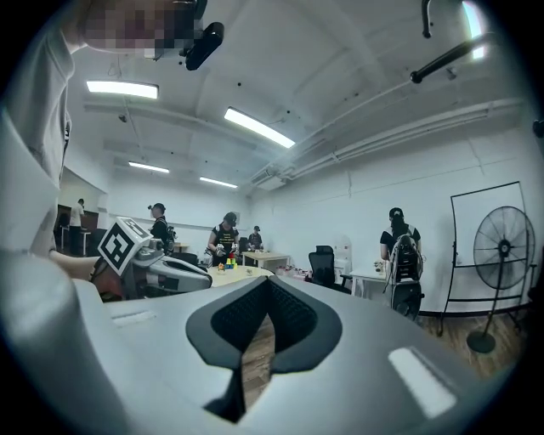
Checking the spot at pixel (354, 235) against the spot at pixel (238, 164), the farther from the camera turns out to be the spot at pixel (238, 164).
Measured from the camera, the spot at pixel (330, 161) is 2.21m away.
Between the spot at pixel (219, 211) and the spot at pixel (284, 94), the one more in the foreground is the spot at pixel (284, 94).
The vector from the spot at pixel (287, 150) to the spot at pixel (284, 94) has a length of 1.01m.
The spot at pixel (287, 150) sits 2.21m from the camera.
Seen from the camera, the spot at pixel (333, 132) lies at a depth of 2.22m.
